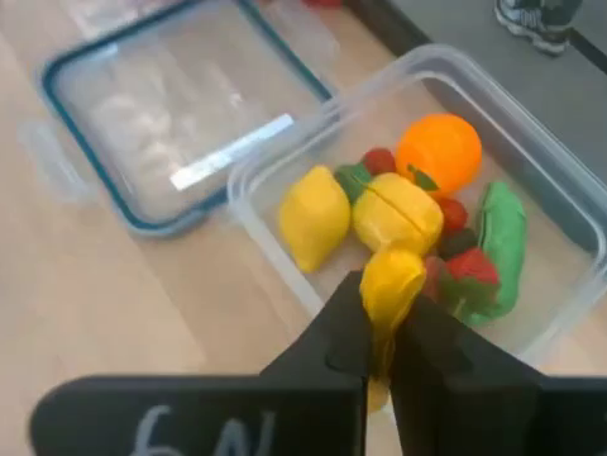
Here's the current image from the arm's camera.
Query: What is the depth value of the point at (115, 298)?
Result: 26 cm
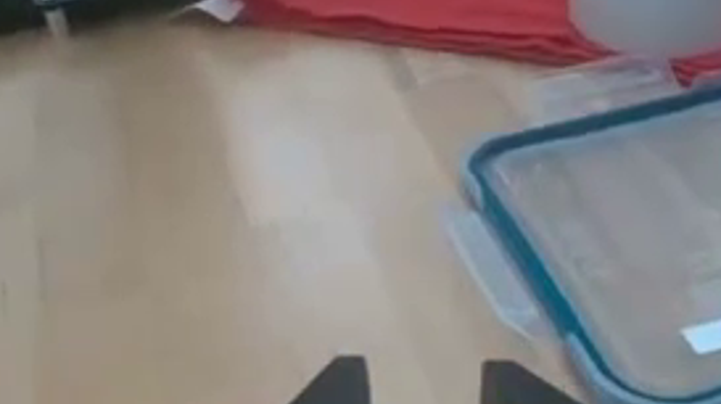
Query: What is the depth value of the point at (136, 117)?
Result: 47 cm
